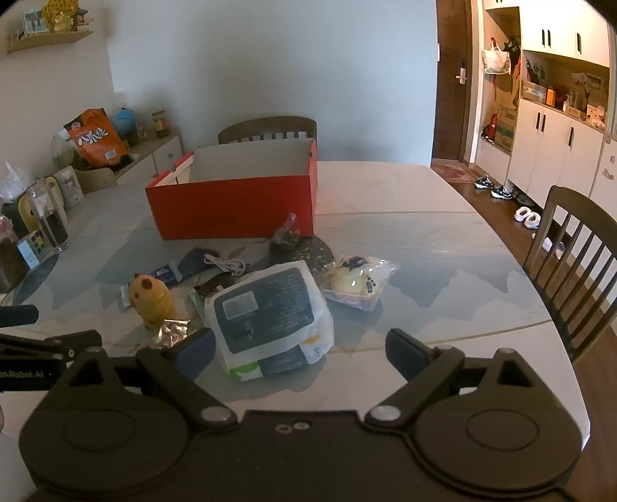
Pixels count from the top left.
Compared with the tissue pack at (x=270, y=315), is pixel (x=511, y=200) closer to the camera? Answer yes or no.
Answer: no
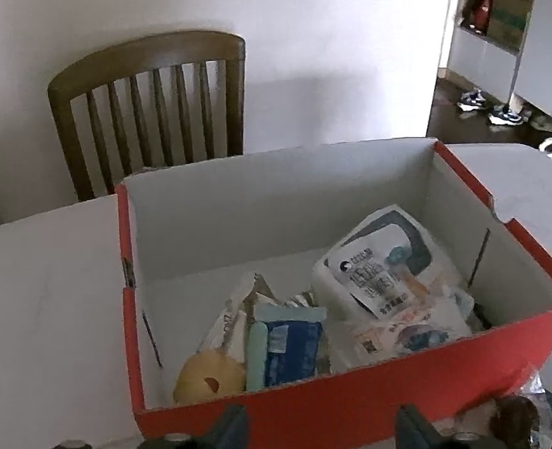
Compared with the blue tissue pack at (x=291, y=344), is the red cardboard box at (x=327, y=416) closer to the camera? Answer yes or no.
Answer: yes
